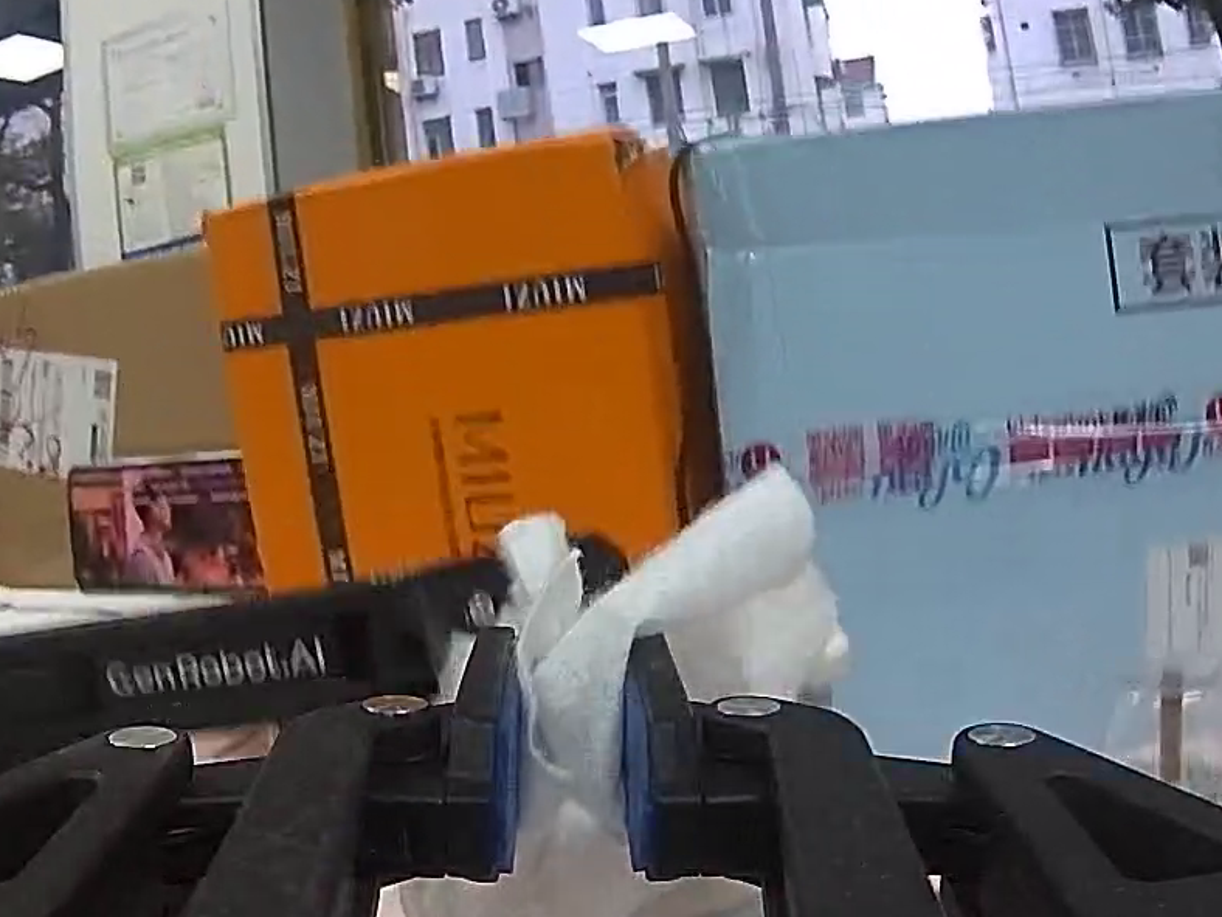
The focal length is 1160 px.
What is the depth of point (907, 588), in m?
0.476
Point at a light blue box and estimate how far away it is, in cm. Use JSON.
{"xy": [951, 297], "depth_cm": 46.6}
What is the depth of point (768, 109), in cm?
375.4
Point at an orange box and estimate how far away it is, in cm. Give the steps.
Position in the image: (452, 345)
Edges: (232, 407), (694, 330)
Size in the image = √((694 - 232)² + (407 - 330)²) = 468 px
Actual size ≈ 22.2 cm
Depth = focal length · actual size / size in the image = 1160 · 22.2 / 468 = 55.0 cm
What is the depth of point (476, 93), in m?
3.980
